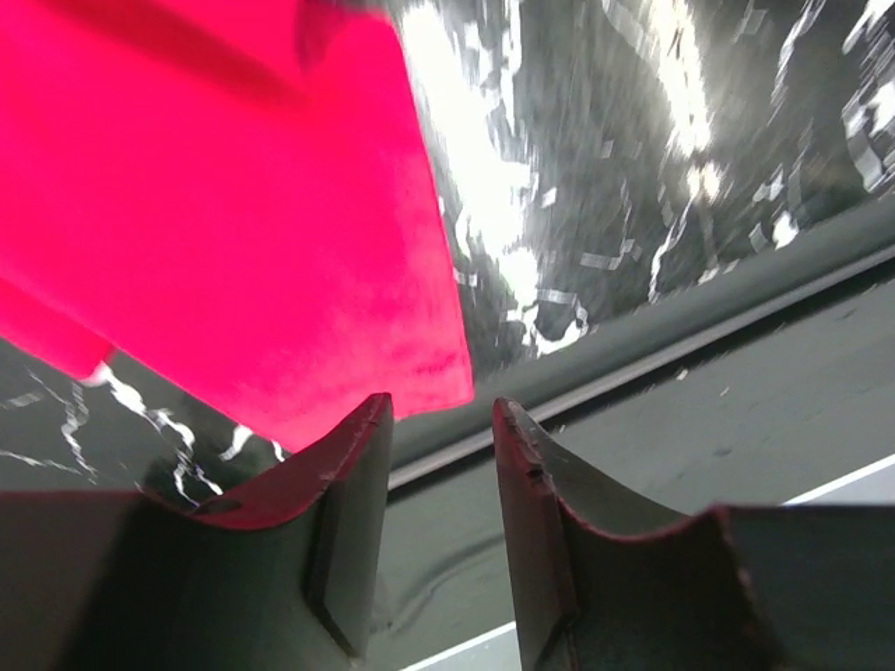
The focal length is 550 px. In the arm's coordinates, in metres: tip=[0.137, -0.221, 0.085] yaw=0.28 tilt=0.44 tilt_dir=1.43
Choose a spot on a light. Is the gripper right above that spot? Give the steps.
Light: pixel (488, 199)
Going straight down, the gripper lands at: (409, 306)
Error right in the image ≈ 0.031 m
Error up in the image ≈ 0.040 m
Image right, in the arm's axes = (cos(yaw), sin(yaw)) = (cos(0.28), sin(0.28)) = (0.961, 0.276)
Image up, in the arm's axes = (-sin(yaw), cos(yaw)) = (-0.276, 0.961)
Move = error right * image right + error up * image up = 0.031 * (0.961, 0.276) + 0.040 * (-0.276, 0.961) = (0.019, 0.047) m
Goal = tip + move = (0.137, -0.221) + (0.019, 0.047) = (0.156, -0.174) m
Distance to move = sqrt(0.019^2 + 0.047^2) = 0.051 m
Lined up (within 0.02 m)? 0.051 >= 0.02, so no
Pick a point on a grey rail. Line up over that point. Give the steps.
Grey rail: pixel (671, 348)
Going straight down, the gripper lands at: (409, 306)
Error right in the image ≈ 0.125 m
Error up in the image ≈ -0.033 m
Image right, in the arm's axes = (cos(yaw), sin(yaw)) = (cos(0.28), sin(0.28)) = (0.961, 0.276)
Image up, in the arm's axes = (-sin(yaw), cos(yaw)) = (-0.276, 0.961)
Move = error right * image right + error up * image up = 0.125 * (0.961, 0.276) + (-0.033) * (-0.276, 0.961) = (0.129, 0.003) m
Goal = tip + move = (0.137, -0.221) + (0.129, 0.003) = (0.266, -0.218) m
Distance to move = sqrt(0.129^2 + 0.003^2) = 0.129 m
Lined up already (within 0.02 m)? 0.129 >= 0.02, so no
